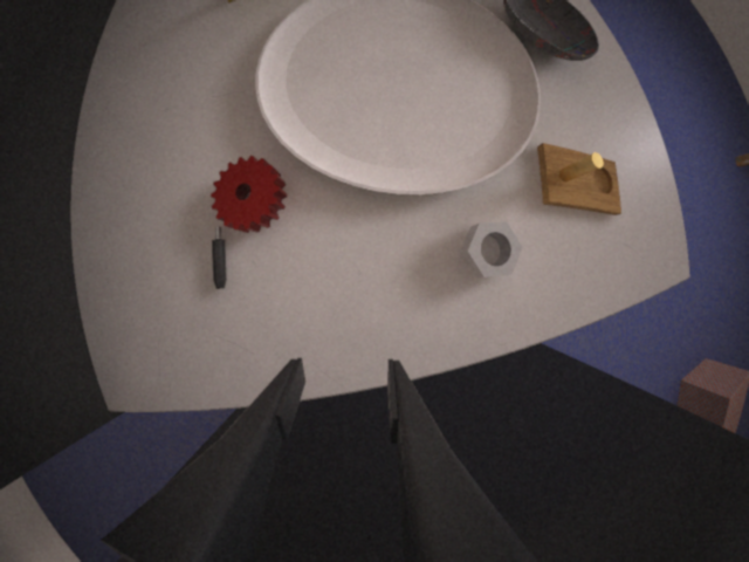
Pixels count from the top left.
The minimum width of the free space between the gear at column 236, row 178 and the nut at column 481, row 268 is 137 mm.
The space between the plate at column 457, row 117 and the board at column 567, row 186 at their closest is 14 mm.
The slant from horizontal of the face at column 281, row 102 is 19 degrees.
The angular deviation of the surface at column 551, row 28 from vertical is 90 degrees.
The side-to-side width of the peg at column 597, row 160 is 12 mm.
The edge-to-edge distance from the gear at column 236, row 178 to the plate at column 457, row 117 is 16 mm.
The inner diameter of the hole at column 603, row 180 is 27 mm.
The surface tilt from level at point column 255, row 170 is 0 degrees.
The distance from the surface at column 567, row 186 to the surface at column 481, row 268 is 114 mm.
